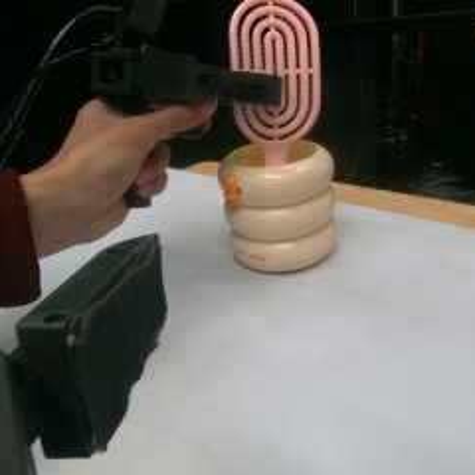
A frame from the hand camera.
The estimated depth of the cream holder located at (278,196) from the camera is 35 centimetres.
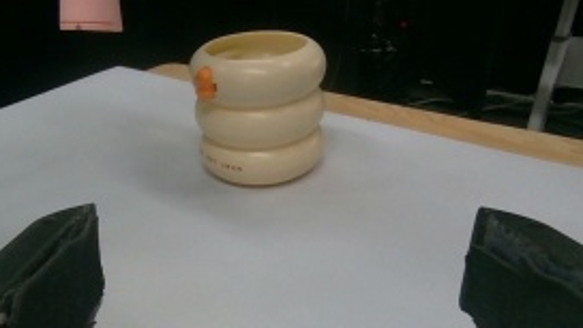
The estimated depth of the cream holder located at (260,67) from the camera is 32 centimetres.
